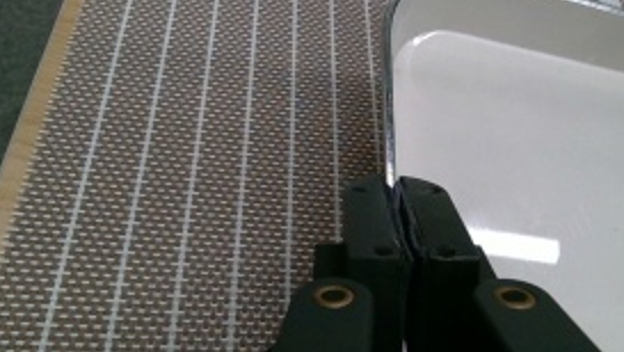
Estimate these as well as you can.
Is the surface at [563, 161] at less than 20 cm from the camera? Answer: yes
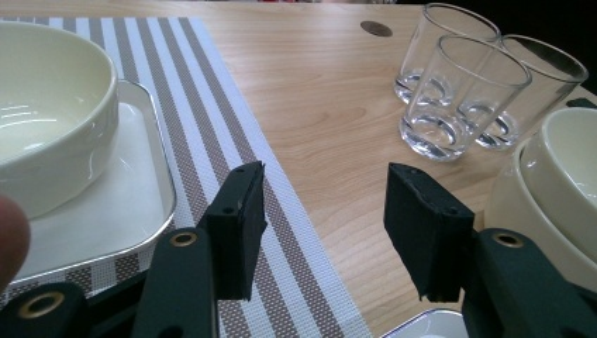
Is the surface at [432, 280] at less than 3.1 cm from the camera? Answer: no
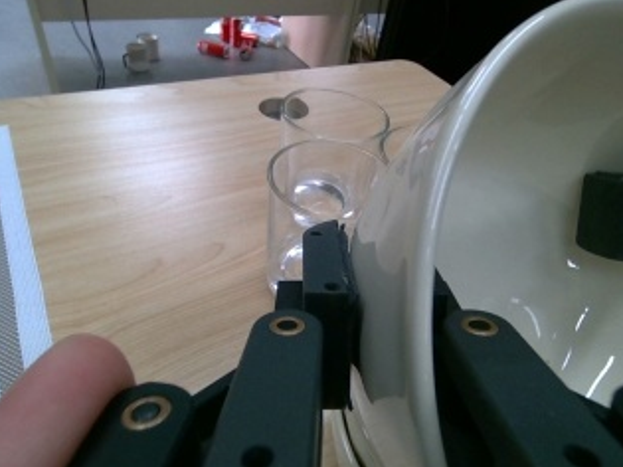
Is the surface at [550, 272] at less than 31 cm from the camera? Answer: yes
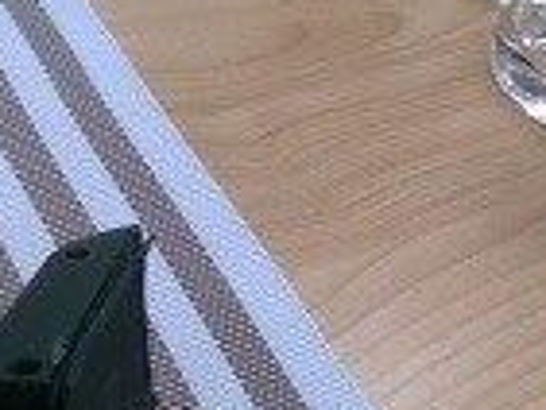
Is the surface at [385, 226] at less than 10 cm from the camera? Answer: no
